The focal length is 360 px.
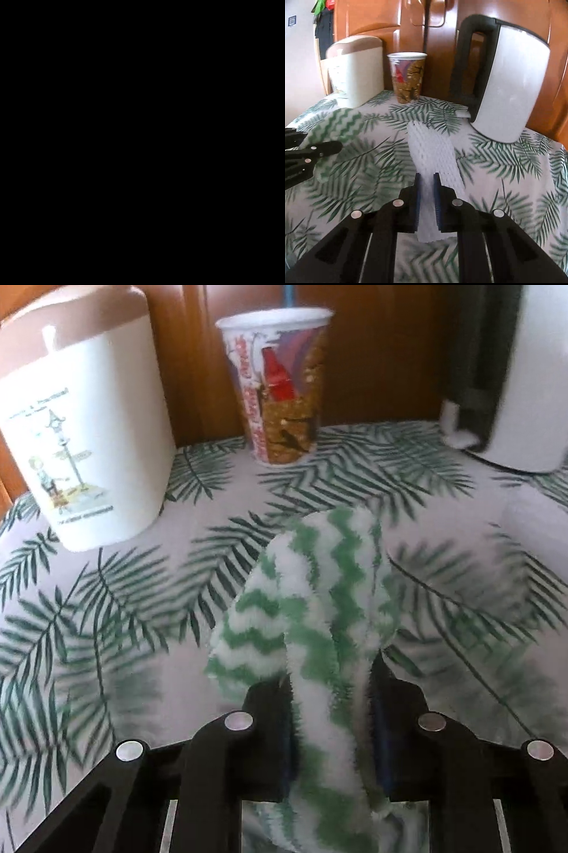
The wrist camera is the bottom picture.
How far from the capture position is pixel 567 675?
0.467ft

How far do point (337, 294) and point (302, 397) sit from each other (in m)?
0.130

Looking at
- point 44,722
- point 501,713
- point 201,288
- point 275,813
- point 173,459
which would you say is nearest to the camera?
point 275,813

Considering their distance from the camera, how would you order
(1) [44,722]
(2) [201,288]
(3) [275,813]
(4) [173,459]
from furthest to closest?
(4) [173,459] > (2) [201,288] > (1) [44,722] > (3) [275,813]

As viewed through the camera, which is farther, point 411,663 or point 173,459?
point 173,459

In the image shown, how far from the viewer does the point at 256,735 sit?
0.077 m

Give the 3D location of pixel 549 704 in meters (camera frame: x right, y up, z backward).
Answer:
(0.133, -0.071, -0.135)

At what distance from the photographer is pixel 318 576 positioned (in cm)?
12.0

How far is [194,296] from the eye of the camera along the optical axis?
0.248 m

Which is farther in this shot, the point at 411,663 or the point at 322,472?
the point at 322,472

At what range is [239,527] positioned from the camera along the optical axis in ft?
0.824

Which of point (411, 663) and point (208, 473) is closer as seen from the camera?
point (411, 663)

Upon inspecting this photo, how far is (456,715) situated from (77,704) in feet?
0.661

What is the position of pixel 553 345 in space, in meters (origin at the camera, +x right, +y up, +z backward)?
(0.212, 0.188, -0.183)

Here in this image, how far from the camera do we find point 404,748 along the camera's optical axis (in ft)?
0.232

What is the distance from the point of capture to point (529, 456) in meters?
0.256

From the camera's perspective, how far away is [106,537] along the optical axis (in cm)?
25.0

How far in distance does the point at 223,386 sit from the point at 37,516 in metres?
0.237

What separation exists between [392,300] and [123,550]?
1.087 feet

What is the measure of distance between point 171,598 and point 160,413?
0.181 meters

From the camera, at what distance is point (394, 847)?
4.24 inches

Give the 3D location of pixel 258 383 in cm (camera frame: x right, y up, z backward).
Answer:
(-2.2, 13.7, -23.9)

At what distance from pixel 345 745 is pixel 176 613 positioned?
14.7cm
